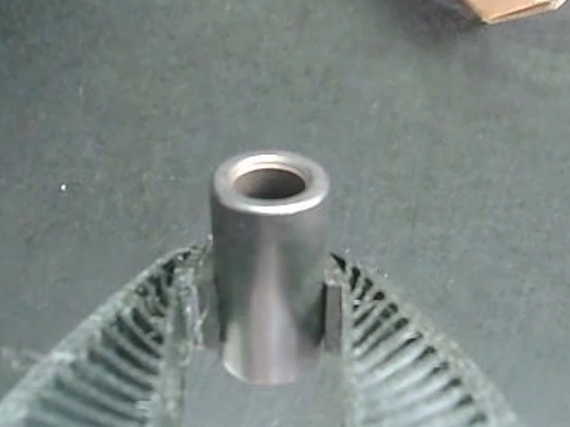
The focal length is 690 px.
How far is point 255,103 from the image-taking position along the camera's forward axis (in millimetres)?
241

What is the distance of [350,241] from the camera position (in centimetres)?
25.4

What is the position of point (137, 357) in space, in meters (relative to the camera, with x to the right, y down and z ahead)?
(-0.021, 0.020, 0.100)

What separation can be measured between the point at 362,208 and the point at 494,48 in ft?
0.268

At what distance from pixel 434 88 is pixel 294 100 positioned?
0.055 meters

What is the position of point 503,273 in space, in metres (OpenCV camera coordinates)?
(0.084, 0.023, 0.273)

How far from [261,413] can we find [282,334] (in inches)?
5.43

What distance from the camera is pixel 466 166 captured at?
0.265 metres

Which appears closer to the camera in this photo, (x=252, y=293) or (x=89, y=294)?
(x=252, y=293)

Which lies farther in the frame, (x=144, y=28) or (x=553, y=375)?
(x=553, y=375)

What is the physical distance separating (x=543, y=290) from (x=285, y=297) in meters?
0.190

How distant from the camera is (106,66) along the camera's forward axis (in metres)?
0.227

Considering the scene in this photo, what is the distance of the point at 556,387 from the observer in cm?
28.3

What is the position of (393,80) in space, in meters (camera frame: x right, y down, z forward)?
(0.040, -0.049, 0.254)

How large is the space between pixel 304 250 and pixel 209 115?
13.3 centimetres

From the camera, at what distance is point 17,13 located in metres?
0.218

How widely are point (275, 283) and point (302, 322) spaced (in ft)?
0.035

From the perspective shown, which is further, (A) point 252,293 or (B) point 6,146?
(B) point 6,146

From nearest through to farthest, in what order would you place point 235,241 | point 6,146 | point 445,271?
point 235,241
point 6,146
point 445,271

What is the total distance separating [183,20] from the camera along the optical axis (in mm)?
232

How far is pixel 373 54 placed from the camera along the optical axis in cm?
25.1

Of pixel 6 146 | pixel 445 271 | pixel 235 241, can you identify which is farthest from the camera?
pixel 445 271

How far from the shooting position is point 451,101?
26.1 centimetres
